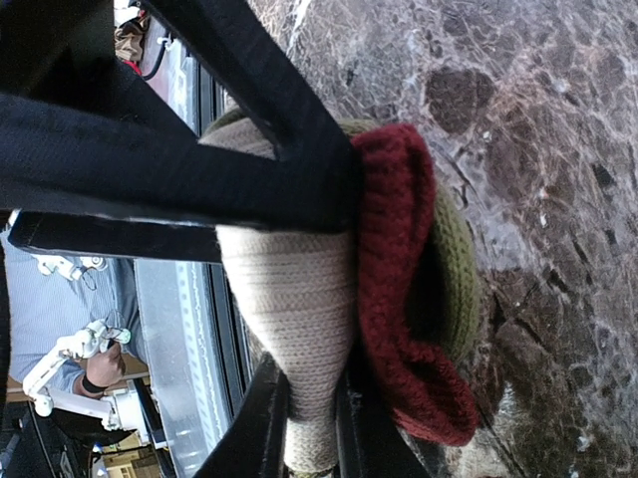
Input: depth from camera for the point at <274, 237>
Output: I'd estimate 2.5 in.
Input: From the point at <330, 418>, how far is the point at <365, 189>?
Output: Approximately 2.0 in.
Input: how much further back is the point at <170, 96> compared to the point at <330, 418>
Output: The point at <170, 96> sits 7.8 in further back.
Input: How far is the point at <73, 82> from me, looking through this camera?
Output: Close to 3.0 in.
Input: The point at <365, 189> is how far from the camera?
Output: 2.6 in, roughly.
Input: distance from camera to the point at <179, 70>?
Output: 9.8 in, roughly.
